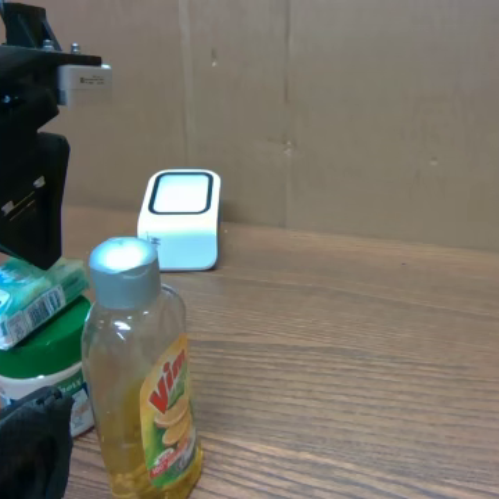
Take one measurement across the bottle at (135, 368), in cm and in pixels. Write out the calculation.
Physical span ≈ 5.0 cm
Edges: (84, 375), (187, 363)
Span in the image = √((187 - 84)² + (375 - 363)²) = 104 px
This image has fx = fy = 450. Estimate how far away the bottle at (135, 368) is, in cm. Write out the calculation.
Depth = focal length × physical span / span in the image = 450 × 5.0 / 104 = 21.6 cm
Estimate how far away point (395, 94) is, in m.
0.55
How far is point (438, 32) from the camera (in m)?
0.52
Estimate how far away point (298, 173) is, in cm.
62.1
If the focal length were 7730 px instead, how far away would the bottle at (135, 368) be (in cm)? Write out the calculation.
Depth = focal length × physical span / span in the image = 7730 × 5.0 / 104 = 371.6 cm
